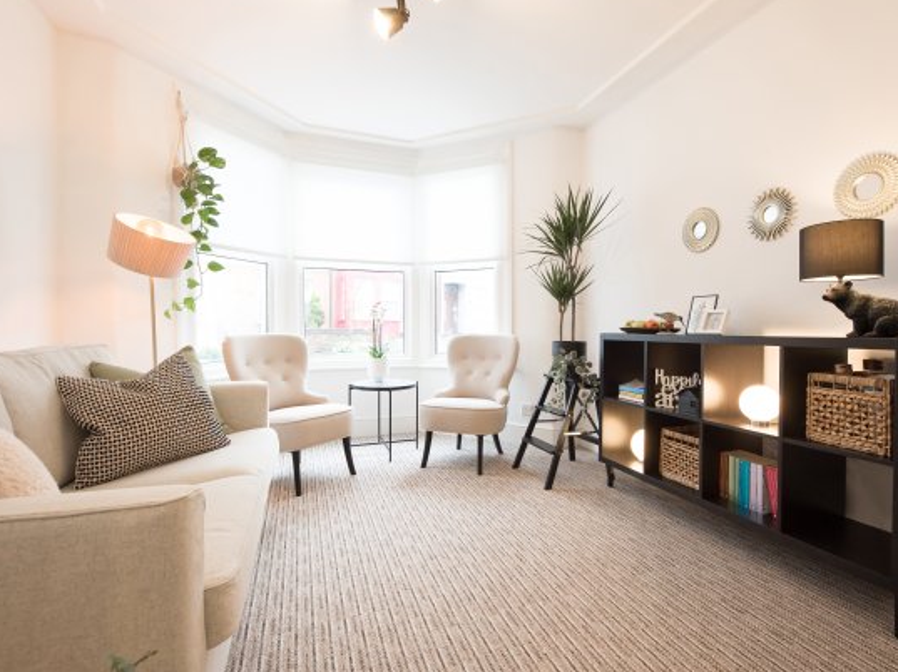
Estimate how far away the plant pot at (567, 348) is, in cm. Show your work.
Opposite edges: (551, 348), (586, 348)
Physical size ≈ 24.9 cm
Size in the image = 586 - 551 = 35 px
Focal length ≈ 500 px
Depth = focal length × physical size / size in the image = 500 × 24.9 / 35 = 355.7 cm
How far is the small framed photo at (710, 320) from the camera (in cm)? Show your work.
Opposite edges: (699, 323), (725, 323)
Physical size ≈ 14.4 cm
Size in the image = 725 - 699 = 26 px
Depth = focal length × physical size / size in the image = 500 × 14.4 / 26 = 276.9 cm
